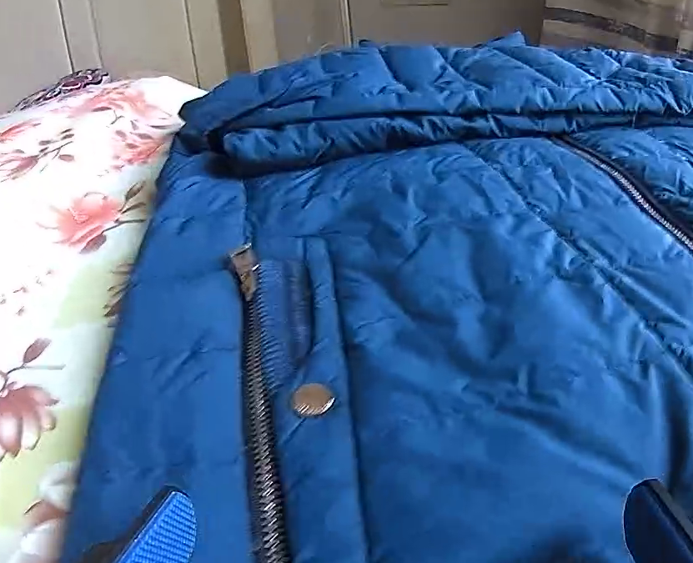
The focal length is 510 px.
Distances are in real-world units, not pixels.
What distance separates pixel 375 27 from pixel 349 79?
3.100ft

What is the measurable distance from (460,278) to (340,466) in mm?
86

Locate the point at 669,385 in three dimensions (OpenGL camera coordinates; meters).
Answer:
(0.095, -0.029, -0.129)

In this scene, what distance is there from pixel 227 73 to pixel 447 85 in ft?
3.171

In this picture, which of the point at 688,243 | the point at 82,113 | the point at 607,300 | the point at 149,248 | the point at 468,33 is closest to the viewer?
the point at 607,300

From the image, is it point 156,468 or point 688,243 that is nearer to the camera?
point 156,468

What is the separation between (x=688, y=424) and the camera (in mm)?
118

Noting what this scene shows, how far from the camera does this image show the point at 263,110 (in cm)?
31.1

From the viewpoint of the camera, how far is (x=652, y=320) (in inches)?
5.97

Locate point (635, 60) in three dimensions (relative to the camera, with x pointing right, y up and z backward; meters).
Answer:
(0.232, 0.195, -0.355)

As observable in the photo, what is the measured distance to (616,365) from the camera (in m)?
0.140

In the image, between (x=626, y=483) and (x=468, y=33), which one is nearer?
(x=626, y=483)

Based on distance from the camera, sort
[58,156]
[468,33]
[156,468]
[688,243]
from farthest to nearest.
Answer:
[468,33]
[58,156]
[688,243]
[156,468]

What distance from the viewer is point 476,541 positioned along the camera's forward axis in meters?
0.108

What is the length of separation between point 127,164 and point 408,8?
3.107 feet

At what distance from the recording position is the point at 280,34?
1116mm

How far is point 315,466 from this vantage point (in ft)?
0.442

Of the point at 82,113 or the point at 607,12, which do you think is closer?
the point at 82,113

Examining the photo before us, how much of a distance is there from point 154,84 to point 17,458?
49.3 centimetres

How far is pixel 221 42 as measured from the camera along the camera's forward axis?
1094 mm

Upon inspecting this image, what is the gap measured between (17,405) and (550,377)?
0.217 m

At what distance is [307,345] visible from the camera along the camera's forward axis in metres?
0.175

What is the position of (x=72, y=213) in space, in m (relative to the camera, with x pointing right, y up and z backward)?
(-0.203, 0.056, -0.342)
